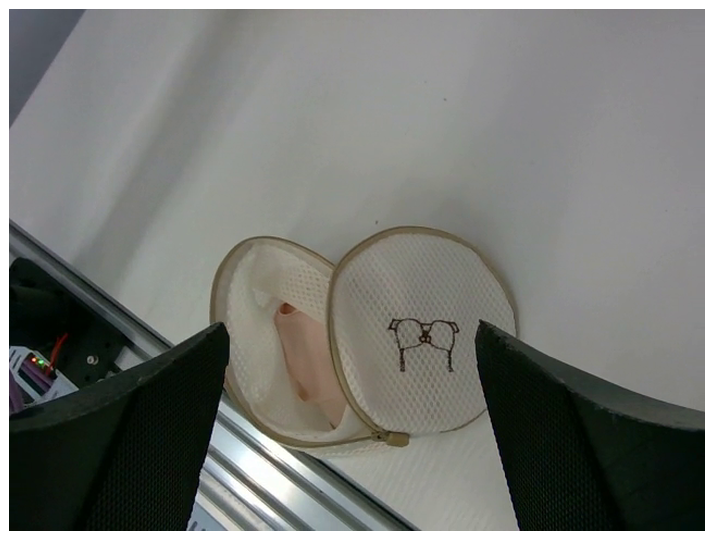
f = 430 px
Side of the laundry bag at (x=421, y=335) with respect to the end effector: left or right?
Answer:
right
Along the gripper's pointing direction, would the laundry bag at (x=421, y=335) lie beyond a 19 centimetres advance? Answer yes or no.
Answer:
no
